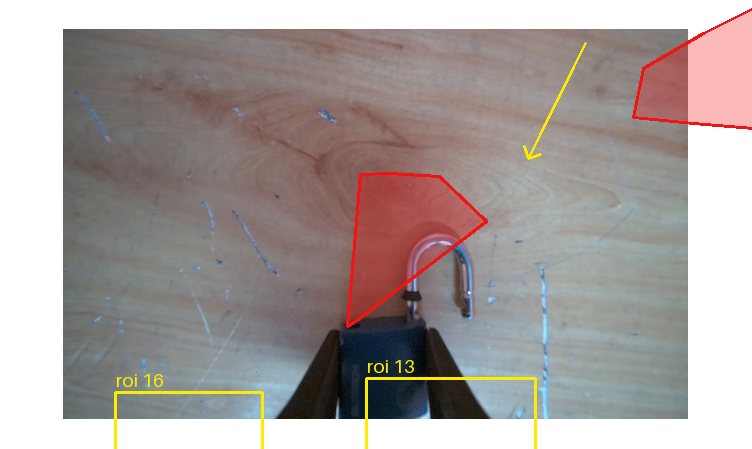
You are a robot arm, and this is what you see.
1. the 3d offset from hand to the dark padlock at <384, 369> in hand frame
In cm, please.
0.2cm to the right, 0.6cm down, 0.7cm back.
